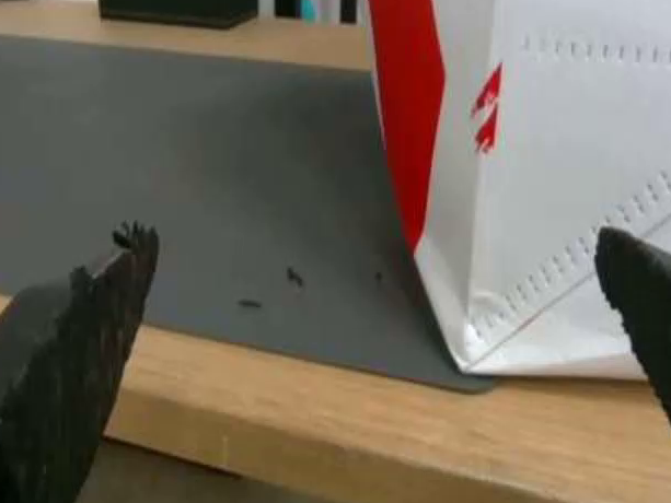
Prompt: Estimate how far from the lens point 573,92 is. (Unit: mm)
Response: Approximately 190 mm.

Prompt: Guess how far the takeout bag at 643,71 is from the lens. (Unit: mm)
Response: Approximately 185 mm.

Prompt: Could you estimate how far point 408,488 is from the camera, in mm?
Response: Approximately 212 mm.

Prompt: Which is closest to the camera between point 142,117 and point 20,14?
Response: Point 142,117.

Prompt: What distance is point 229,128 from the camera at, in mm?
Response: Approximately 443 mm.

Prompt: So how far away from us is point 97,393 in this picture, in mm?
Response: Approximately 100 mm.

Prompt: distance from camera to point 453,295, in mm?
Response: Approximately 226 mm.

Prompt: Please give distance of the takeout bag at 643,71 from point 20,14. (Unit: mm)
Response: Approximately 858 mm.

